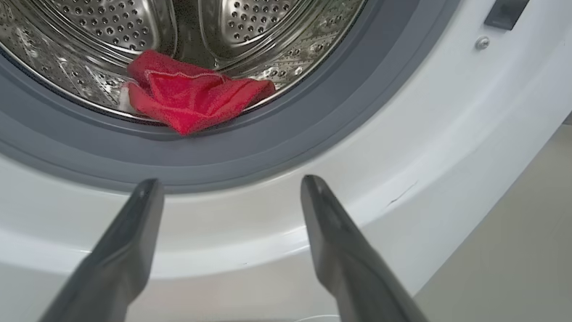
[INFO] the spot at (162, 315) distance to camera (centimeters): 32.7
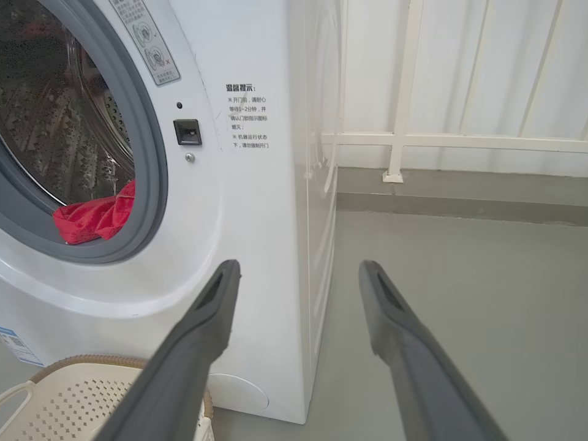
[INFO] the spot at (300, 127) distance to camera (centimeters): 23.1
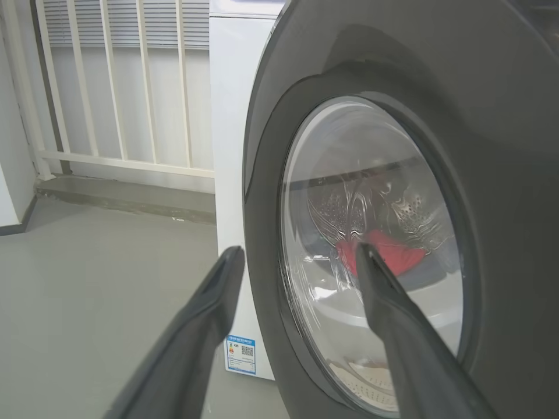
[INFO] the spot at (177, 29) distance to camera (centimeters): 107.8
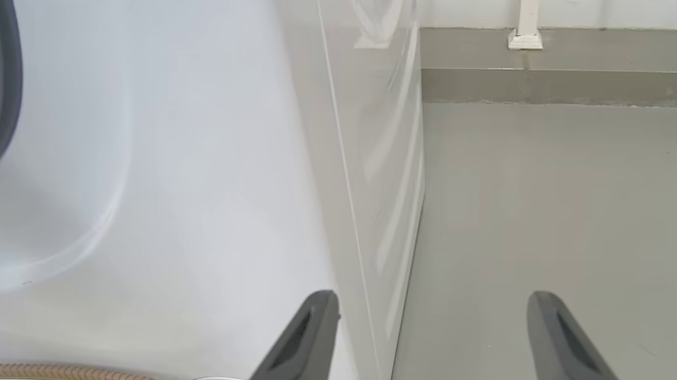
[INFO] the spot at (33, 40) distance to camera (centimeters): 24.4
